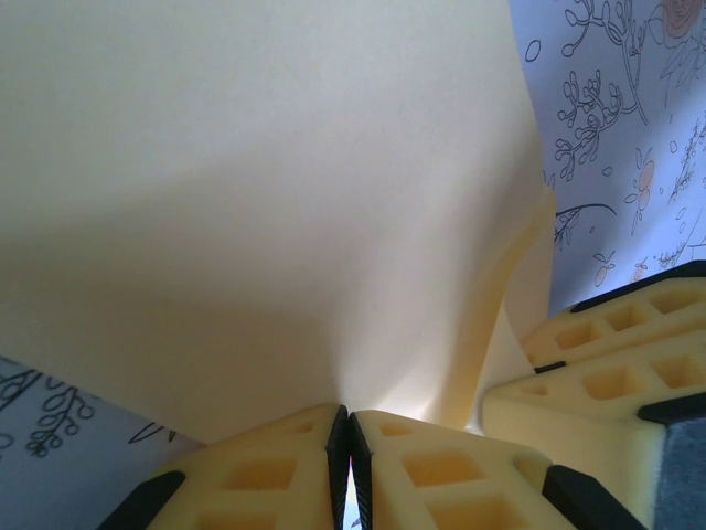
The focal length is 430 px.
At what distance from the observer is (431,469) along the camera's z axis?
0.225 feet

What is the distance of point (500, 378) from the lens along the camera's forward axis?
4.16 inches

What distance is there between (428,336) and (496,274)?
0.085ft

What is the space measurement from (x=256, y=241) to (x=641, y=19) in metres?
0.137

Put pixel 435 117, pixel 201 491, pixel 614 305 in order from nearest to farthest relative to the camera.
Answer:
pixel 201 491 → pixel 435 117 → pixel 614 305

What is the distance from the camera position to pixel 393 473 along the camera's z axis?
0.207ft

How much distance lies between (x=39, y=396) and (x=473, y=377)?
9.2 cm

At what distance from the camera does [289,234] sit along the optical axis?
7.1 centimetres

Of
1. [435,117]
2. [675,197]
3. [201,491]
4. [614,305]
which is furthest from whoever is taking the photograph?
[675,197]

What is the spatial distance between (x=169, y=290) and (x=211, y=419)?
0.082 ft

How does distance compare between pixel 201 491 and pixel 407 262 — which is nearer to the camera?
pixel 201 491

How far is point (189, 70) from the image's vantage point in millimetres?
55

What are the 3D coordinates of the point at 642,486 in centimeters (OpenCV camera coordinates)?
(5.1, 4.0, 7.6)

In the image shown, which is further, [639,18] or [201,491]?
[639,18]

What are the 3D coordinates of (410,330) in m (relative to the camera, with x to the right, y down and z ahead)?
(0.012, 0.015, 0.098)

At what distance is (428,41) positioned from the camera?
76mm

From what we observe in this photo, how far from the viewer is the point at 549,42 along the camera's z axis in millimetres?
103

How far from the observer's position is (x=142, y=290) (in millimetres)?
59

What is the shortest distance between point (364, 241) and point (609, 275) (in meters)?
0.130

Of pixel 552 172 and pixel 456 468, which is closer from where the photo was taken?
pixel 456 468

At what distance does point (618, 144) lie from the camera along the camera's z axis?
0.464 ft

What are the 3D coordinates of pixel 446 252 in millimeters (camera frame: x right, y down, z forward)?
(20, -3, 97)
